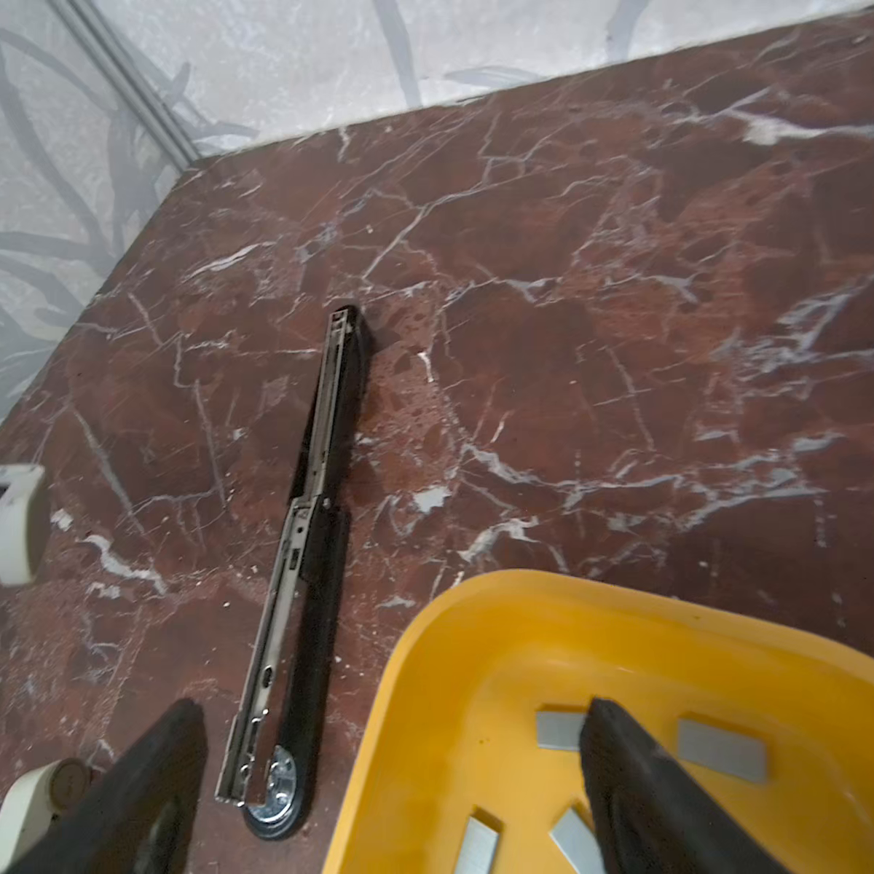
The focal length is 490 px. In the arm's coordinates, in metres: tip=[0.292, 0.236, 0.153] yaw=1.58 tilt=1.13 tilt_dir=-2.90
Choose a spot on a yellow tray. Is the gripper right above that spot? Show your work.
Yellow tray: at (462, 628)
Spot straight below the gripper: (531, 764)
Error right in the image ≈ -0.010 m
Error up in the image ≈ 0.039 m
Image right, in the arm's axes = (cos(yaw), sin(yaw)) = (cos(1.58), sin(1.58)) = (-0.009, 1.000)
Image up, in the arm's axes = (-sin(yaw), cos(yaw)) = (-1.000, -0.009)
Move = error right × image right + error up × image up = -0.010 × (-0.009, 1.000) + 0.039 × (-1.000, -0.009) = (-0.039, -0.010) m
Target = tip + move = (0.292, 0.236) + (-0.039, -0.010) = (0.253, 0.226) m
Length of the move = √((-0.039)² + (-0.010)²) = 0.040 m
Lined up (within 0.02 m)? 0.040 ≥ 0.02, so no
